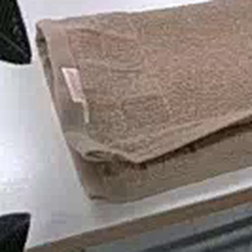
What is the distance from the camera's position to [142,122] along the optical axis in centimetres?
26.5

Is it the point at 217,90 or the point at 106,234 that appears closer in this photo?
the point at 106,234

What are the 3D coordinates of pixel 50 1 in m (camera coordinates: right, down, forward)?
(-0.068, -0.115, 0.394)

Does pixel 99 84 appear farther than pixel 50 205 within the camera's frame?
Yes

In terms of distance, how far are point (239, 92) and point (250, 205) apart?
98.0 cm

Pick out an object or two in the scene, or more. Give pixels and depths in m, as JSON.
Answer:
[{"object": "towel", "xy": [234, 56], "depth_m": 0.310}]

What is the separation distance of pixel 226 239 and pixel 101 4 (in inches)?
35.03

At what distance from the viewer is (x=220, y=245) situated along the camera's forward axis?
1098 mm

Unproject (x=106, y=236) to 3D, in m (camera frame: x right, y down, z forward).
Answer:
(-0.010, 0.061, 0.228)

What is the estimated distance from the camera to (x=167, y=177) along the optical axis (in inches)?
9.28

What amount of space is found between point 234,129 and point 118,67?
0.318ft

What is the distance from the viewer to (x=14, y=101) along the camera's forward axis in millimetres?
299

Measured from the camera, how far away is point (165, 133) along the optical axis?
25.3cm

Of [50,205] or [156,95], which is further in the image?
[156,95]

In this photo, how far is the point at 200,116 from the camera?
266 millimetres

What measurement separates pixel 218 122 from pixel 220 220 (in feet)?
3.16

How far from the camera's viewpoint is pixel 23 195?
242 mm

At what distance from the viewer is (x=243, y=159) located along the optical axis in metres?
0.24
